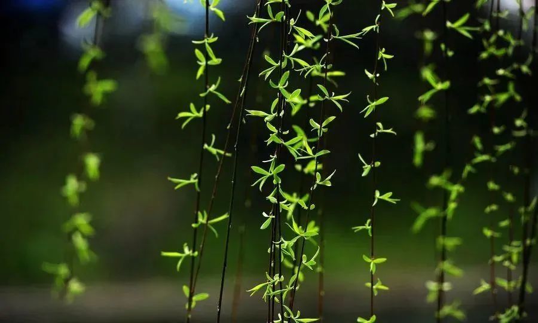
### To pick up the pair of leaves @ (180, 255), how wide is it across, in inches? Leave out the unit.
1.2

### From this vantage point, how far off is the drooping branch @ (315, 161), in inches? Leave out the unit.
22.1

